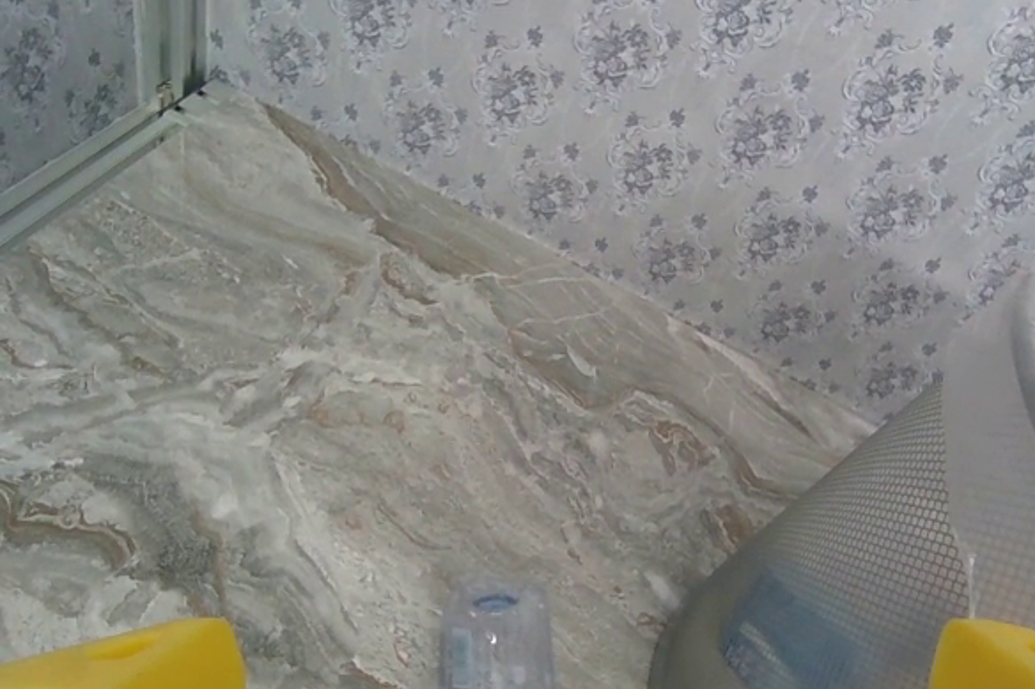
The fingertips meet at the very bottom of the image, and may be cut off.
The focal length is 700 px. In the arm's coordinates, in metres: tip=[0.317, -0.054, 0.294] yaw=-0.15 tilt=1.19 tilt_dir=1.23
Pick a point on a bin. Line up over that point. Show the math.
Bin: at (851, 590)
Where the gripper would land: below the picture
Offset right in the picture: about 0.164 m
Offset up in the picture: about 0.086 m
Picture right, in the arm's axes = (cos(yaw), sin(yaw)) = (cos(-0.15), sin(-0.15)) = (0.989, -0.149)
Picture up, in the arm's axes = (-sin(yaw), cos(yaw)) = (0.149, 0.989)
Move = offset right * picture right + offset up * picture up = 0.164 * (0.989, -0.149) + 0.086 * (0.149, 0.989) = (0.175, 0.061) m
New position = tip + move = (0.317, -0.054) + (0.175, 0.061) = (0.492, 0.007) m
Length of the move = sqrt(0.175^2 + 0.061^2) = 0.185 m
Already lined up (within 0.02 m)? 0.185 >= 0.02, so no
